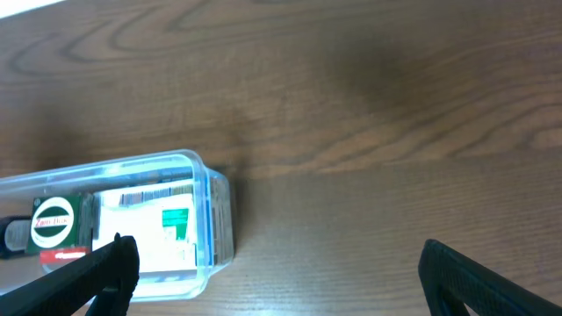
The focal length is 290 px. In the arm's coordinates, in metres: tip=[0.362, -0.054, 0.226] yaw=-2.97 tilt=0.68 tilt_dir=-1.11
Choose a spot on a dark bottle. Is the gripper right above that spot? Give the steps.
Dark bottle: pixel (14, 224)
Where the gripper would land: (327, 232)
Error right in the picture ≈ -0.373 m
Error up in the picture ≈ 0.005 m
Picture right, in the arm's axes = (cos(yaw), sin(yaw)) = (cos(-2.97), sin(-2.97)) = (-0.985, -0.171)
Picture up, in the arm's axes = (-sin(yaw), cos(yaw)) = (0.171, -0.985)
Move = error right × picture right + error up × picture up = -0.373 × (-0.985, -0.171) + 0.005 × (0.171, -0.985) = (0.368, 0.059) m
New position = tip + move = (0.362, -0.054) + (0.368, 0.059) = (0.730, 0.005) m
Length of the move = √(0.368² + 0.059²) = 0.373 m
Lined up (within 0.02 m)? 0.373 ≥ 0.02, so no
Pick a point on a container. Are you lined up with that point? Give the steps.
Container: pixel (167, 169)
Where the gripper would land: (327, 232)
Error right in the picture ≈ -0.163 m
Error up in the picture ≈ 0.065 m
Picture right, in the arm's axes = (cos(yaw), sin(yaw)) = (cos(-2.97), sin(-2.97)) = (-0.985, -0.171)
Picture up, in the arm's axes = (-sin(yaw), cos(yaw)) = (0.171, -0.985)
Move = error right × picture right + error up × picture up = -0.163 × (-0.985, -0.171) + 0.065 × (0.171, -0.985) = (0.172, -0.036) m
New position = tip + move = (0.362, -0.054) + (0.172, -0.036) = (0.534, -0.090) m
Length of the move = √(0.172² + (-0.036)²) = 0.176 m
Lined up (within 0.02 m)? 0.176 ≥ 0.02, so no
